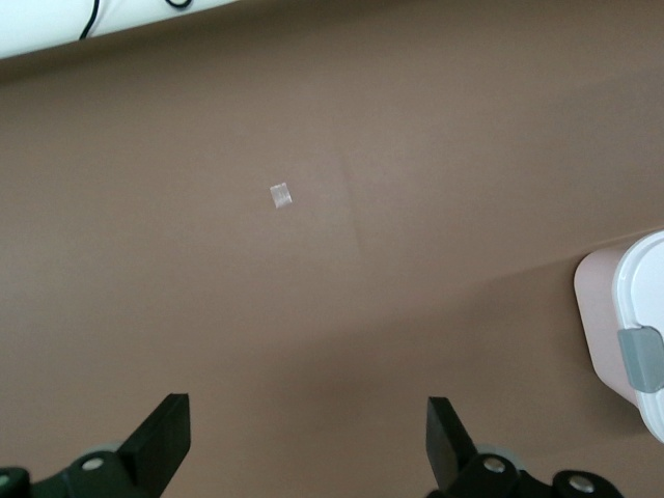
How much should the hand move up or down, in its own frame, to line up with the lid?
21 millimetres up.
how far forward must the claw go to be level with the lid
Close to 238 millimetres.
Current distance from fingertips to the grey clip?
Close to 396 millimetres.
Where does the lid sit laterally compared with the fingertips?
Something like 314 millimetres right.
